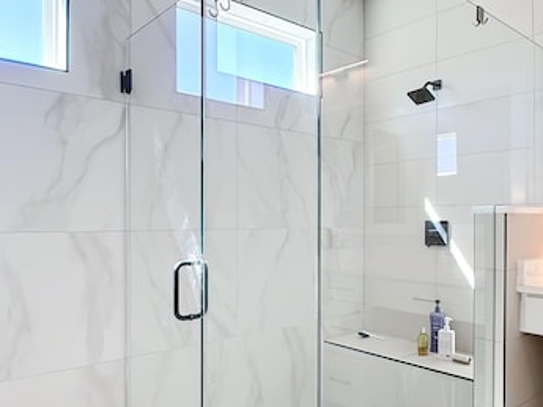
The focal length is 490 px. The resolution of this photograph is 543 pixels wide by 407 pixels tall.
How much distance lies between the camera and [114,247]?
2323 mm

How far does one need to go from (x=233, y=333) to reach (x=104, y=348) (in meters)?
0.59

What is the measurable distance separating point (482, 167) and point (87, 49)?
6.34ft

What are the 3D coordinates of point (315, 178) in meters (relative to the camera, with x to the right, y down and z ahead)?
(0.19, -0.10, 2.01)

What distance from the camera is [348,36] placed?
8.69 feet

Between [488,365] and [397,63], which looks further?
[397,63]

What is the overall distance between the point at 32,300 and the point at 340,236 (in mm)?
1350

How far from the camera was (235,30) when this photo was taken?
2210 mm

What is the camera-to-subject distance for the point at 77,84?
224 centimetres

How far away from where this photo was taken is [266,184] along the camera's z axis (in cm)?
231

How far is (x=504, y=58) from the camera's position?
8.06 ft

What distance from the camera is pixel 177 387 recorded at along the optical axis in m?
2.19

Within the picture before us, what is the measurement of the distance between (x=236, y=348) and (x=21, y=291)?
0.92 metres

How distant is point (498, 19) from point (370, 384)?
2041 mm

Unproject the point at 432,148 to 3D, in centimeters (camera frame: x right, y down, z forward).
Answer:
(85, -29, 250)

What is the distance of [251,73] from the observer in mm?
2302

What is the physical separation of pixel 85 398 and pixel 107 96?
1.35 meters

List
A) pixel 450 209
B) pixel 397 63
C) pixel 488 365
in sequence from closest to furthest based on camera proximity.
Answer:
pixel 488 365 → pixel 450 209 → pixel 397 63

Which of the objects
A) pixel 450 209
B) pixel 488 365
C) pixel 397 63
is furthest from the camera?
pixel 397 63

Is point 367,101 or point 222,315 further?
point 367,101

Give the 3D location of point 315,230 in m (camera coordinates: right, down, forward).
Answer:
(0.19, 0.11, 2.05)

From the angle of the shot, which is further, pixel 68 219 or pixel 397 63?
pixel 397 63

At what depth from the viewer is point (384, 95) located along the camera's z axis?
8.69 feet
